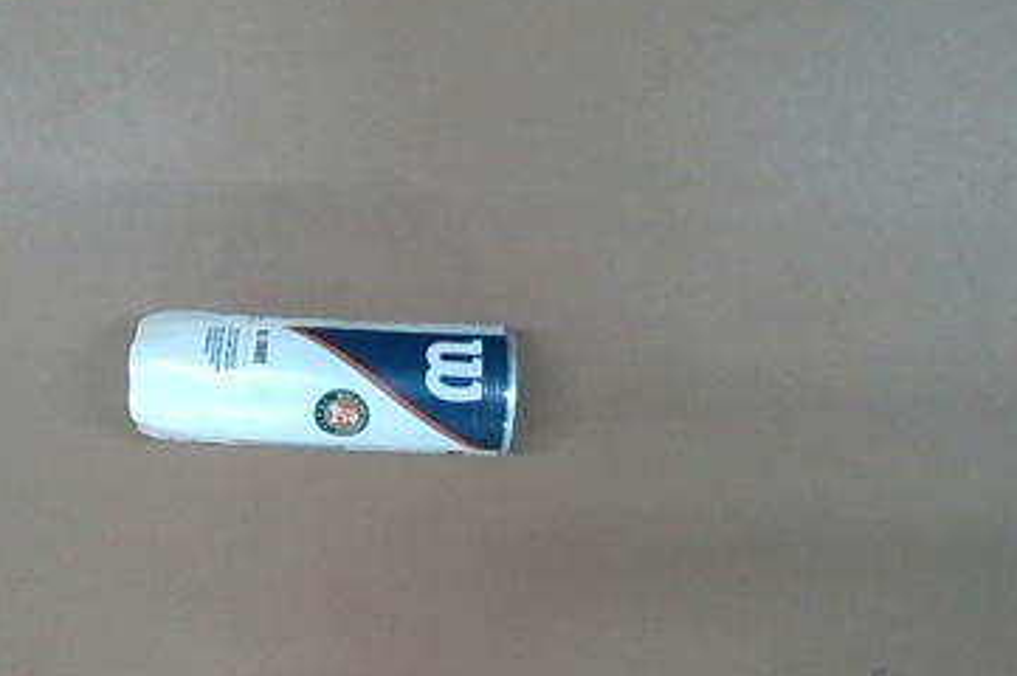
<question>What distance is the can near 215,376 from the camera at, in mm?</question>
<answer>~589 millimetres.</answer>
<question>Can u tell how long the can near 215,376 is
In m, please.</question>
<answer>~0.209 metres.</answer>
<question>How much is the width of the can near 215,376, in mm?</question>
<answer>~70 millimetres.</answer>
